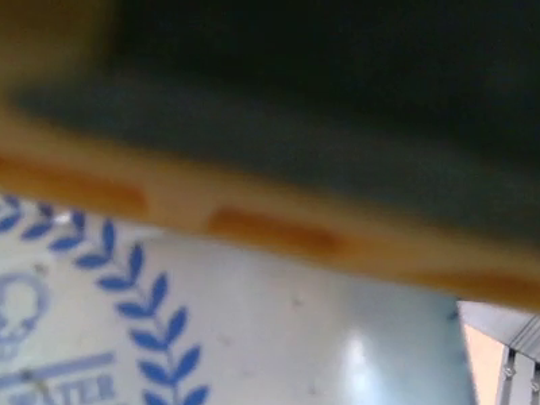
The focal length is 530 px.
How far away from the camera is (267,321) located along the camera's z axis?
0.059 metres

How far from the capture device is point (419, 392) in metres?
0.062

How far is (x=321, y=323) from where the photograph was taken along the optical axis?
2.40 inches

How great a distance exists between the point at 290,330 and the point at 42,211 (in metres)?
0.031

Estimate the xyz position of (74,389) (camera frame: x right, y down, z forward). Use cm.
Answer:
(-2.1, 2.0, 5.3)

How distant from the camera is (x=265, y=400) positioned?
57mm

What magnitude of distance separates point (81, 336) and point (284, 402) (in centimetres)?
2.3

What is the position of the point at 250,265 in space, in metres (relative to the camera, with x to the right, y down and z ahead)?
(-0.002, 0.007, 0.060)

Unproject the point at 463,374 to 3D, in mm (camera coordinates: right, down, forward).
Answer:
(23, 21, 65)

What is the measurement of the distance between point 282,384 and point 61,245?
0.029 m

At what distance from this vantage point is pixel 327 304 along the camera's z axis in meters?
0.062

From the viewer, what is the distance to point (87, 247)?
5.7cm

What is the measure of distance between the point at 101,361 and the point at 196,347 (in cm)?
1.0

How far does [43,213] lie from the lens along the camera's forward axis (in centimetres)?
5.7

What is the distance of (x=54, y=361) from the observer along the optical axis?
0.175 feet

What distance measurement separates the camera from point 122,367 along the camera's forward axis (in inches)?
2.14
